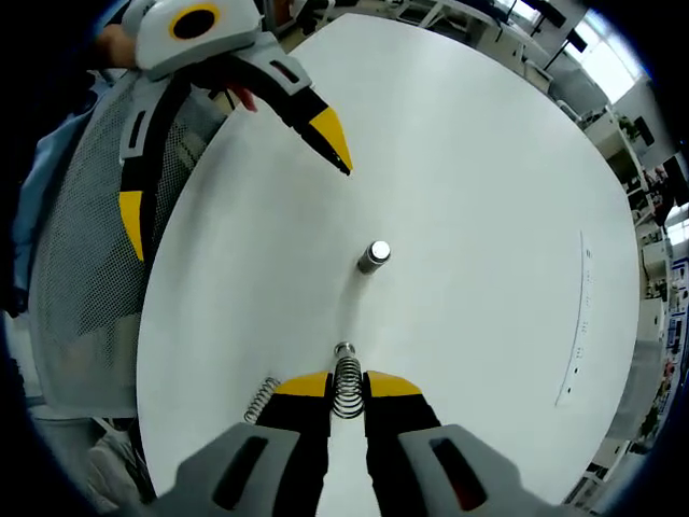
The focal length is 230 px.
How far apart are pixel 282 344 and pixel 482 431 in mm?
250

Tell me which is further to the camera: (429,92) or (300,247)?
(429,92)

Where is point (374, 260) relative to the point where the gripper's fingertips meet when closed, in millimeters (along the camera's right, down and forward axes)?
(12, -66, 19)

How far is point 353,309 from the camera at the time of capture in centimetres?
19.4

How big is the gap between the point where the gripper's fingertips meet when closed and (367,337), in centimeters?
6.7

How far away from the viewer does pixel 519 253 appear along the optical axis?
214mm

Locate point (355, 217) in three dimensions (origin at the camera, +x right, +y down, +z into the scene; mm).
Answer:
(7, -46, 208)

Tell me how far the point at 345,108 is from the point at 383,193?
130mm

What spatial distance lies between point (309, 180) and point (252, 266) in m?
0.100

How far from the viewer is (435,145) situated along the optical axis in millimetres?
228

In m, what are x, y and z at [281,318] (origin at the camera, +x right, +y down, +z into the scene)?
(-0.059, 0.045, 0.189)

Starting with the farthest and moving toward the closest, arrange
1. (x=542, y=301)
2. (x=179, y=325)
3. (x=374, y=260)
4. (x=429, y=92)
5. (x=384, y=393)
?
(x=429, y=92), (x=542, y=301), (x=179, y=325), (x=374, y=260), (x=384, y=393)

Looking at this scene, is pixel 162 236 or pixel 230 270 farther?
pixel 162 236

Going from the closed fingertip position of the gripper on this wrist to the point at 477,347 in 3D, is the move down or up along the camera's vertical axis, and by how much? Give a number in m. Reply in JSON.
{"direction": "down", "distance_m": 0.021}

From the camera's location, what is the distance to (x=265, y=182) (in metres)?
0.208

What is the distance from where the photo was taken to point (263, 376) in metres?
0.180

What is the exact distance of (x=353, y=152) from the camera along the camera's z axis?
0.219 m

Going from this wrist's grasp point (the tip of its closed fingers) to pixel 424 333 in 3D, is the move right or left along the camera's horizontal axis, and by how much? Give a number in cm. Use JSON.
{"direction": "right", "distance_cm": 6.6}

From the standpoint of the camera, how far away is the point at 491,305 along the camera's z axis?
7.95 inches

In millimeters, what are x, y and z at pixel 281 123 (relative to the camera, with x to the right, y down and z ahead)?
(-80, -170, 222)

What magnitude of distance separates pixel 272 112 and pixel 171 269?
220mm

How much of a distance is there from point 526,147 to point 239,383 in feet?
1.665

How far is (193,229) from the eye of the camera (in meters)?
0.196

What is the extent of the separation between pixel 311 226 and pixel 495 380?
0.256m

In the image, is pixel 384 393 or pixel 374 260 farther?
pixel 374 260

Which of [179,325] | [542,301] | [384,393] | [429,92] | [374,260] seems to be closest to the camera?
[384,393]

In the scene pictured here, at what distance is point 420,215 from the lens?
0.695 ft
